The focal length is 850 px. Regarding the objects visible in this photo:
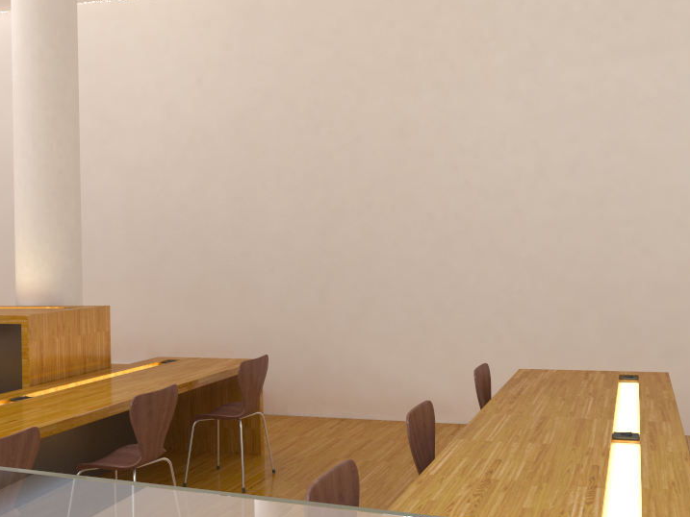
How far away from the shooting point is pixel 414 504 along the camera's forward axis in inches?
89.5

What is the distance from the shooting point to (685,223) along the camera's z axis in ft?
19.1

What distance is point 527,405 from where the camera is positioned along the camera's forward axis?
12.1 ft

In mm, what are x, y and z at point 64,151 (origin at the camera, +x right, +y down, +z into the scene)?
(-1836, -703, 5495)

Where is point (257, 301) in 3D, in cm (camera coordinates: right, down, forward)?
(-70, 34, 683)

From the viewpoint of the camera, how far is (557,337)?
6.10 metres

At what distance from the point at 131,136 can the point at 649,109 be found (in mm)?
4103

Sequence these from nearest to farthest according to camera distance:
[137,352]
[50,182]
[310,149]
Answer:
[50,182]
[310,149]
[137,352]

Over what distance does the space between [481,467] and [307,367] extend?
4118mm

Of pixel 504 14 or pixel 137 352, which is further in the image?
pixel 137 352

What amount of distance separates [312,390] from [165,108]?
2.65 meters

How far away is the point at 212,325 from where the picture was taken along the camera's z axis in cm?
696

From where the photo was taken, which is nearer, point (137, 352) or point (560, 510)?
point (560, 510)

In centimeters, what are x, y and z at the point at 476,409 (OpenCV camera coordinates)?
(95, 110, 629)

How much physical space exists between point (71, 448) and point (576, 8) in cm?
442

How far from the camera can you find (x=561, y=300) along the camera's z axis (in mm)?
6088

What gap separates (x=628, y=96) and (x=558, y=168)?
0.67 m

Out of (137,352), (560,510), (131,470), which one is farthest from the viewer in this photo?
(137,352)

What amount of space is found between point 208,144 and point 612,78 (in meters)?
3.15

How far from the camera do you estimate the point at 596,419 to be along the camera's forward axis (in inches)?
132

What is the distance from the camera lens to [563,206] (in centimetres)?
607

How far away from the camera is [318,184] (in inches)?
262

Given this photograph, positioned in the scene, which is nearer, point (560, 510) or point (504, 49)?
point (560, 510)
